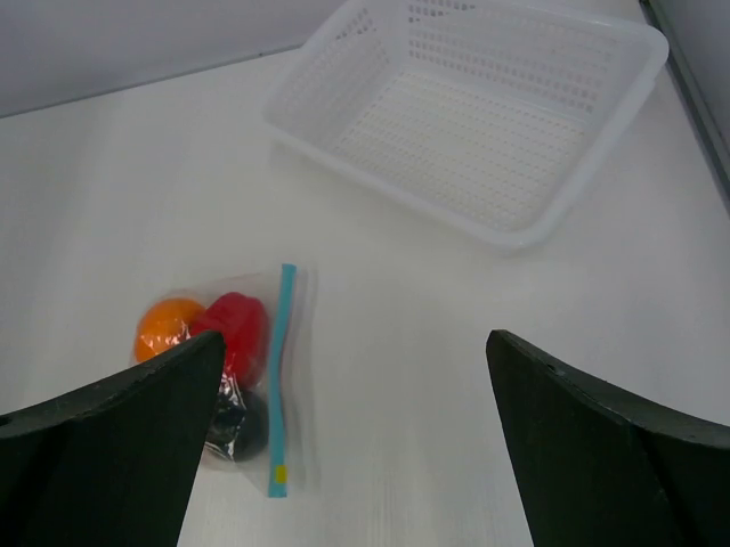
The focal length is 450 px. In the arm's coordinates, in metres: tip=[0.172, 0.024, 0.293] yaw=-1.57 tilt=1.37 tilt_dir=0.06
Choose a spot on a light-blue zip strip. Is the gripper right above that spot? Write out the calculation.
Light-blue zip strip: at (277, 462)
Spot straight below the gripper: (438, 446)
Gap right in the image ≈ -0.141 m
Gap up in the image ≈ -0.013 m
Image right, in the arm's axes = (cos(yaw), sin(yaw)) = (cos(-1.57), sin(-1.57)) = (0.001, -1.000)
Image up, in the arm's axes = (-sin(yaw), cos(yaw)) = (1.000, 0.001)
Move = gap right × image right + gap up × image up = -0.141 × (0.001, -1.000) + (-0.013) × (1.000, 0.001) = (-0.013, 0.141) m
New position = tip + move = (0.172, 0.024) + (-0.013, 0.141) = (0.159, 0.165) m
Length of the move = √((-0.013)² + 0.141²) = 0.142 m
Lined up (within 0.02 m)? 0.142 ≥ 0.02, so no
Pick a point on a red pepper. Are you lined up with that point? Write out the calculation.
Red pepper: at (236, 316)
Spot straight below the gripper: (438, 446)
Gap right in the image ≈ -0.178 m
Gap up in the image ≈ 0.115 m
Image right, in the arm's axes = (cos(yaw), sin(yaw)) = (cos(-1.57), sin(-1.57)) = (0.001, -1.000)
Image up, in the arm's axes = (-sin(yaw), cos(yaw)) = (1.000, 0.001)
Move = gap right × image right + gap up × image up = -0.178 × (0.001, -1.000) + 0.115 × (1.000, 0.001) = (0.115, 0.178) m
New position = tip + move = (0.172, 0.024) + (0.115, 0.178) = (0.287, 0.202) m
Length of the move = √(0.115² + 0.178²) = 0.212 m
Lined up (within 0.02 m)? 0.212 ≥ 0.02, so no
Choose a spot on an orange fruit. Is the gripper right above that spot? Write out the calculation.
Orange fruit: at (165, 321)
Spot straight below the gripper: (438, 446)
Gap right in the image ≈ -0.247 m
Gap up in the image ≈ 0.111 m
Image right, in the arm's axes = (cos(yaw), sin(yaw)) = (cos(-1.57), sin(-1.57)) = (0.001, -1.000)
Image up, in the arm's axes = (-sin(yaw), cos(yaw)) = (1.000, 0.001)
Move = gap right × image right + gap up × image up = -0.247 × (0.001, -1.000) + 0.111 × (1.000, 0.001) = (0.111, 0.247) m
New position = tip + move = (0.172, 0.024) + (0.111, 0.247) = (0.283, 0.271) m
Length of the move = √(0.111² + 0.247²) = 0.271 m
Lined up (within 0.02 m)? 0.271 ≥ 0.02, so no
